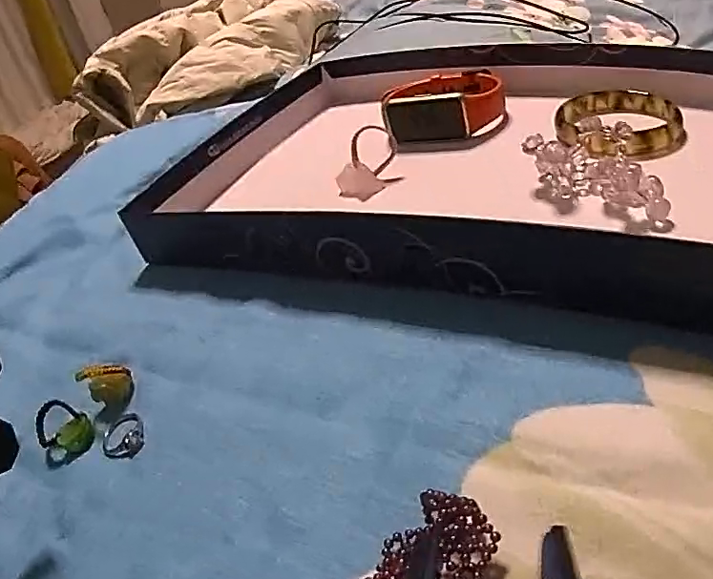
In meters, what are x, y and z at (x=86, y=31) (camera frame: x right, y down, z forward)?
(-1.305, -1.242, 2.359)

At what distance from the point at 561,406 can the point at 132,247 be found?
265mm

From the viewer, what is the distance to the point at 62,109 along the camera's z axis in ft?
7.134

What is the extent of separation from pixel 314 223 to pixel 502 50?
18.7 centimetres

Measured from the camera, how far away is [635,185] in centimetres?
20.6

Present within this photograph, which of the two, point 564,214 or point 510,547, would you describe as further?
point 564,214

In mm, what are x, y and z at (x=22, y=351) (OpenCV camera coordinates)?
(-185, 23, 283)

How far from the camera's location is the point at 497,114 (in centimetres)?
28.8

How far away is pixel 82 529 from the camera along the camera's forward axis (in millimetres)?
170

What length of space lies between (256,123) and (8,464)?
252 mm

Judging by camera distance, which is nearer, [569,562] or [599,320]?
[569,562]

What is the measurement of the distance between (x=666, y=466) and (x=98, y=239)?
1.139 ft

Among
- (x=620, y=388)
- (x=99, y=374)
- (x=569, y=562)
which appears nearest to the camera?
(x=569, y=562)

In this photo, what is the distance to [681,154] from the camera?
226 millimetres

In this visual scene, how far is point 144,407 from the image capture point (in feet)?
0.678

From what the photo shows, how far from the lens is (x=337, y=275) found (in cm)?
22.2

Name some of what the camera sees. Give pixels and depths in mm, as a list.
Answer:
- dark blue tray (481, 268): 180 mm

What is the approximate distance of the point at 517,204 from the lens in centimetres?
22.7
